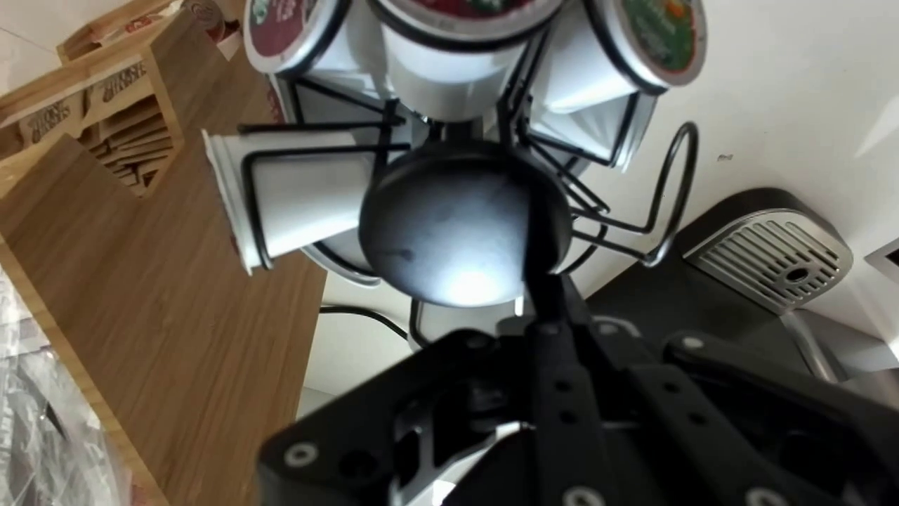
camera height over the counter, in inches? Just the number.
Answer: 17.8
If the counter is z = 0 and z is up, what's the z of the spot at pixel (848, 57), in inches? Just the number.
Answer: 0.0
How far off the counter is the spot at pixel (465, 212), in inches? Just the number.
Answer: 13.4
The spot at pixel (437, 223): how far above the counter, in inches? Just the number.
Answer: 13.4
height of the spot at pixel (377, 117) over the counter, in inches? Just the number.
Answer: 11.7
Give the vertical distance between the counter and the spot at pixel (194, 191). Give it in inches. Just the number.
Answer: 9.4
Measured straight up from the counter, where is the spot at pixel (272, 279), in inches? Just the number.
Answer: 9.6
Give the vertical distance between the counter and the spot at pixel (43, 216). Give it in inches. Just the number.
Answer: 12.1
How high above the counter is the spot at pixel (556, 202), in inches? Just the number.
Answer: 13.3
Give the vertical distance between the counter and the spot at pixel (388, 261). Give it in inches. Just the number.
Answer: 13.5
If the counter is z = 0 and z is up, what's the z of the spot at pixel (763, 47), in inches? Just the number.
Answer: 0.0
